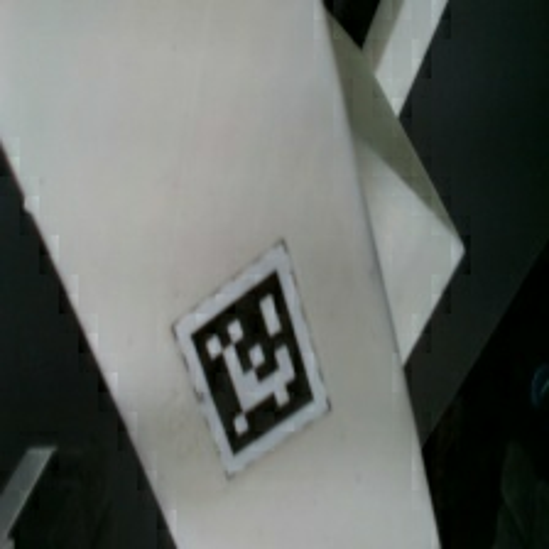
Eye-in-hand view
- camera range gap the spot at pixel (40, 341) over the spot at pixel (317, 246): 20 cm
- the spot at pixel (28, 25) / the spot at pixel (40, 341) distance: 25 cm
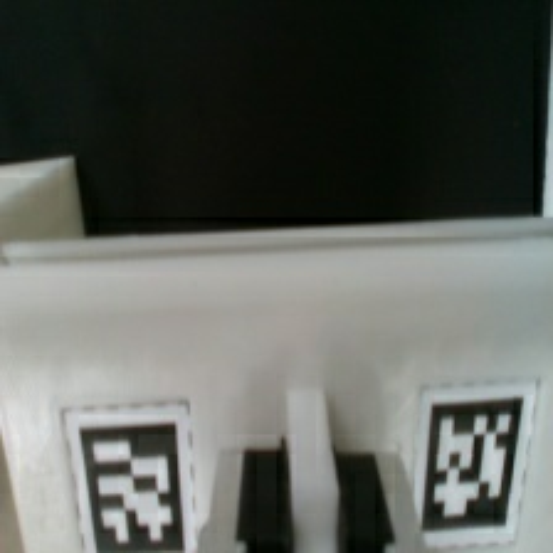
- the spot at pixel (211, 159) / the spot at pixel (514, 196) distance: 11 cm
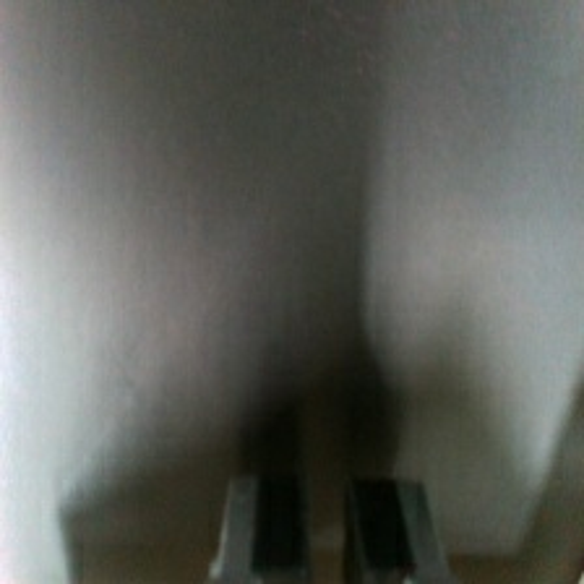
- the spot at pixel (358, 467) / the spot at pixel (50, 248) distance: 6 cm
